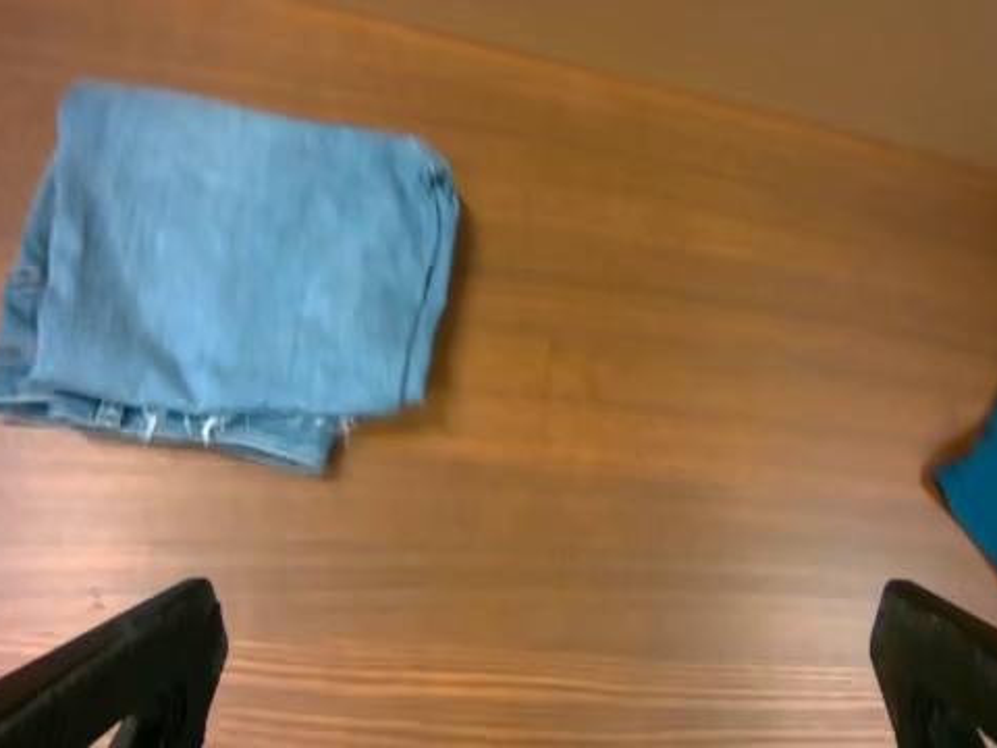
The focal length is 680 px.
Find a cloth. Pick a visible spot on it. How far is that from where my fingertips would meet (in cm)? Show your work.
Where the fingertips would meet: pixel (547, 614), depth ≈ 9.5 cm
Cloth: pixel (227, 283), depth ≈ 42.1 cm
Ahead = object depth - fingertip depth = 42.1 - 9.5 = 32.6 cm
Right of the fingertips ≈ -20.4 cm
Down from the fingertips ≈ -9.2 cm
Total distance = √(ahead² + right² + down²) = √(32.6² + (-20.4)² + (-9.2)²) = 39.5 cm
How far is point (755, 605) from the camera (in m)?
0.48
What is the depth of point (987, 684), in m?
0.07
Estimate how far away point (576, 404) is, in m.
0.50
